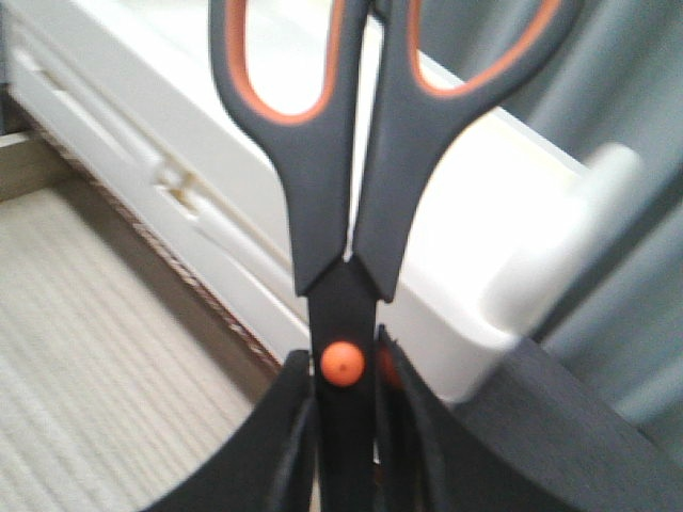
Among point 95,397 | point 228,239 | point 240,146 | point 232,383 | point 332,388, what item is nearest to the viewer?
point 332,388

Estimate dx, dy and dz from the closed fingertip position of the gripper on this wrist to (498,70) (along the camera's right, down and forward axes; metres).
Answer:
(0.033, -0.071, 0.003)

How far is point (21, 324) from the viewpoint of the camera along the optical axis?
33.5 centimetres

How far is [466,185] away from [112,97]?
0.245 m

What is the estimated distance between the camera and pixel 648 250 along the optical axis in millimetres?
510

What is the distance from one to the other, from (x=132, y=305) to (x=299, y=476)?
1.076 ft

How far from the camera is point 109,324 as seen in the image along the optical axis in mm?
357

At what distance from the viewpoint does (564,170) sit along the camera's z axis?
0.461 meters

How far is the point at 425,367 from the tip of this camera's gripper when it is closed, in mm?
111

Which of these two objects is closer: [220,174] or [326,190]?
[326,190]

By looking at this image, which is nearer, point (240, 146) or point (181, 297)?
point (240, 146)

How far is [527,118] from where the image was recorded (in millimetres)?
516

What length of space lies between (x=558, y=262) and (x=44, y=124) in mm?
326

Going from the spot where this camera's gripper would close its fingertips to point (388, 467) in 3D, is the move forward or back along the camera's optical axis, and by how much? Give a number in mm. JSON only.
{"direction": "back", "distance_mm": 23}

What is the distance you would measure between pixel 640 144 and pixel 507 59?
42.8cm

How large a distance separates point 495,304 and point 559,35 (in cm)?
11.6

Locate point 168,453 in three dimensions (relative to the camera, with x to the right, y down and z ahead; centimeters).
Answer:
(-10.1, 12.5, 31.5)

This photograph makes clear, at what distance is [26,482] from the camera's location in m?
0.277

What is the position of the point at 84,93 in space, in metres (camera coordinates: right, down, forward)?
(-0.148, -0.088, 0.309)

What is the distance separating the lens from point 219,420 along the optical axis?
0.339 m

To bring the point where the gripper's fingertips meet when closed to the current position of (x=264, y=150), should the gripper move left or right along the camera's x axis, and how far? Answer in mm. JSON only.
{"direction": "left", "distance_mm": 19}

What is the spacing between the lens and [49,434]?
297mm

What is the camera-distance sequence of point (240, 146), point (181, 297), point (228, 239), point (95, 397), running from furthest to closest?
point (181, 297) > point (95, 397) > point (228, 239) > point (240, 146)

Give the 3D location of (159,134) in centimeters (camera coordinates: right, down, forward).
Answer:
(-9.3, -5.7, 27.6)

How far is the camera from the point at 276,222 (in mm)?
240

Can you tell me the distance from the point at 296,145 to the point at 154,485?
26.3 centimetres
